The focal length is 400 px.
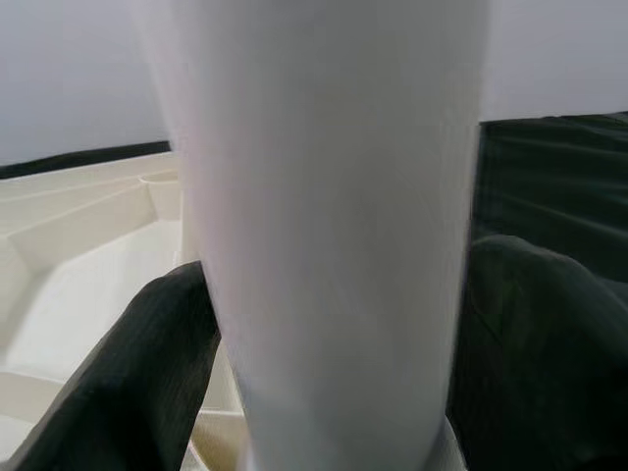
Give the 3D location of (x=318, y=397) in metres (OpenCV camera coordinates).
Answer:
(0.000, 0.026, 0.060)

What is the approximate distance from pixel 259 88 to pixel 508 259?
0.169ft

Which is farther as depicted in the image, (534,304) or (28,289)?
(28,289)

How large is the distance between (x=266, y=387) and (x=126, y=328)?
2.4 cm

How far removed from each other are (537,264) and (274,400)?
49 millimetres

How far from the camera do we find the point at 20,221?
0.905 ft

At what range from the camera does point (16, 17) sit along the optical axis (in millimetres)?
370

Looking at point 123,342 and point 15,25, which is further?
point 15,25

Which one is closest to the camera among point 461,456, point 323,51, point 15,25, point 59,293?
point 323,51

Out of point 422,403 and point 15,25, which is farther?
point 15,25

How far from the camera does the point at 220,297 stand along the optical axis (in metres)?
0.062

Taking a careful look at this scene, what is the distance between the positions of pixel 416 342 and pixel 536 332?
2.0 cm

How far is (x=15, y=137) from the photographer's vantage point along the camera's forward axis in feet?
1.385

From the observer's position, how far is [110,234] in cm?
28.8

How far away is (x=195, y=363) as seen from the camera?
0.067 metres

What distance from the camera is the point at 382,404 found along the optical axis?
0.201 ft

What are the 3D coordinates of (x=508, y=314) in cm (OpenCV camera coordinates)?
(3.2, 1.5, 6.8)

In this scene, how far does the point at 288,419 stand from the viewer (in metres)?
0.064

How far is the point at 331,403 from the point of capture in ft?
0.198

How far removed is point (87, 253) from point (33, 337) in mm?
81

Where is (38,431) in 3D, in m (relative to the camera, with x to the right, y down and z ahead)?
(-0.039, 0.028, 0.054)

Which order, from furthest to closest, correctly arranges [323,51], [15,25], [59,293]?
1. [15,25]
2. [59,293]
3. [323,51]

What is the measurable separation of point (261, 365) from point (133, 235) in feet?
0.869
